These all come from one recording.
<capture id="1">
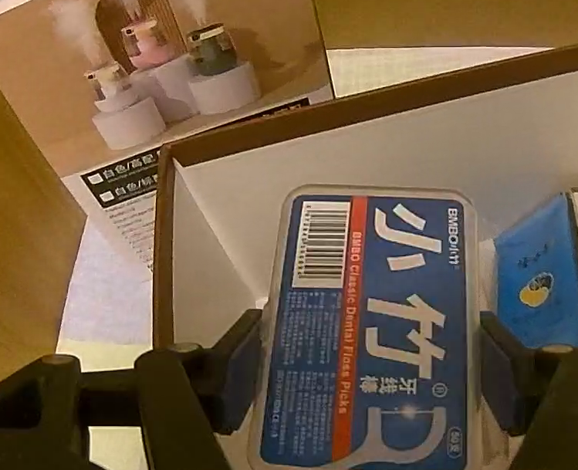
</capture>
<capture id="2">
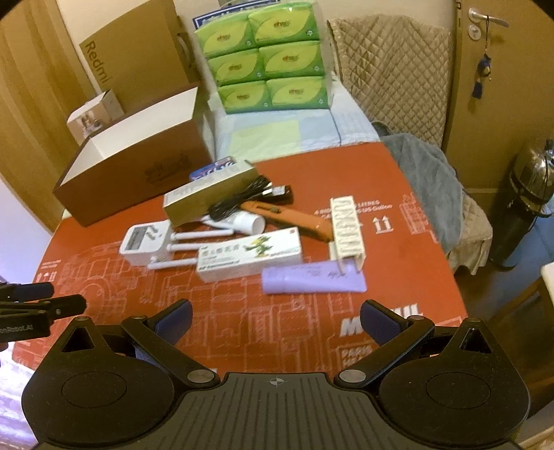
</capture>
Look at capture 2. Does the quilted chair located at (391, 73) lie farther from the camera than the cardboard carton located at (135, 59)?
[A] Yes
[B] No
[A]
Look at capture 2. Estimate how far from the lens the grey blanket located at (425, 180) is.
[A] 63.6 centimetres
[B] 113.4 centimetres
[A]
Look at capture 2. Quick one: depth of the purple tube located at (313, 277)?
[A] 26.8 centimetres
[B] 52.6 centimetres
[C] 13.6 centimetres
[A]
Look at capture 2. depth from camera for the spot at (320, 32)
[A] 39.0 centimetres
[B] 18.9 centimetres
[A]
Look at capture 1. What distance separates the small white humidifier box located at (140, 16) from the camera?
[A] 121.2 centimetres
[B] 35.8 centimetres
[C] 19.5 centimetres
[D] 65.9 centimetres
[C]
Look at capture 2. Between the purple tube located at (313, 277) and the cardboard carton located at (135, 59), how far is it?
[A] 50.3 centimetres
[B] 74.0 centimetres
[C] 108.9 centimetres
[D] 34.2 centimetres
[B]
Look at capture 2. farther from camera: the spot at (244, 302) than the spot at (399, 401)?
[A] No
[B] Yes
[B]
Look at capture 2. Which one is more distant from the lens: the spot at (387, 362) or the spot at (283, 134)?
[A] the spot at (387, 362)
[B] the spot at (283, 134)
[B]
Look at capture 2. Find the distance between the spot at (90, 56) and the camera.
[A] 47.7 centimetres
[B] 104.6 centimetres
[A]
